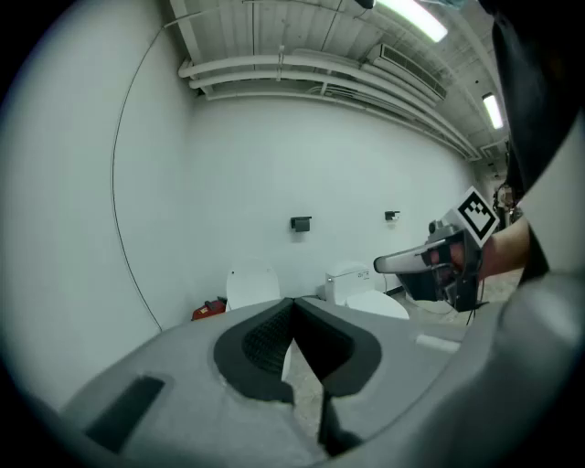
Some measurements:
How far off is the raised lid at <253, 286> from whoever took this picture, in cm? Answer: Around 93.3 cm.
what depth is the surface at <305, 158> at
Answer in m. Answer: About 1.332 m.
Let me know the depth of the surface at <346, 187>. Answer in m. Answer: I'd say 1.413 m.
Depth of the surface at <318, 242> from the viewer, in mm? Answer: Roughly 1366 mm.
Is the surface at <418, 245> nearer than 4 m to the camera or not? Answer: yes
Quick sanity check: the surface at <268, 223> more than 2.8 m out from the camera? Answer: no
